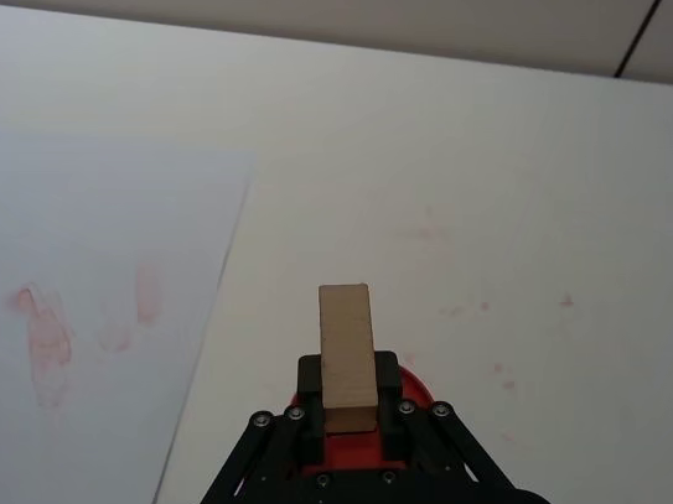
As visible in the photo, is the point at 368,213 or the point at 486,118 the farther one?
the point at 486,118

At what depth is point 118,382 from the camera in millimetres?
220

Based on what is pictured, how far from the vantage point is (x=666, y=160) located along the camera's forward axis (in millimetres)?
326

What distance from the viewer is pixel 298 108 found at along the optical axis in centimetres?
33.7

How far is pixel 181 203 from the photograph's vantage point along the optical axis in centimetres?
28.7

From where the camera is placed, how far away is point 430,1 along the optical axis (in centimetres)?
35.3

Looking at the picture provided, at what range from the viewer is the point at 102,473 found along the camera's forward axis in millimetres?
199

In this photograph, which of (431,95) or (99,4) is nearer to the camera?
(431,95)

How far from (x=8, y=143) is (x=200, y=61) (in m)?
0.141

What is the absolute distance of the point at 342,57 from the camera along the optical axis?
14.48 inches

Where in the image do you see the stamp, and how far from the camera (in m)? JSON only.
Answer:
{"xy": [345, 339], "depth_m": 0.170}

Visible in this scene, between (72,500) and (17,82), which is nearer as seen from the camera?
(72,500)

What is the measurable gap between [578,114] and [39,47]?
401 millimetres

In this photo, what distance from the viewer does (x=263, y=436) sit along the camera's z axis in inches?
5.60

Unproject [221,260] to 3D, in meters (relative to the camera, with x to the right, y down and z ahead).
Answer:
(-0.062, 0.005, 0.262)

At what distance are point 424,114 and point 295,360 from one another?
20.1cm

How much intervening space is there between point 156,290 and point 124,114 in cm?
14.6

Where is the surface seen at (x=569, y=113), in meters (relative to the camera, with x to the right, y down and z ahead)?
(0.167, -0.100, 0.348)
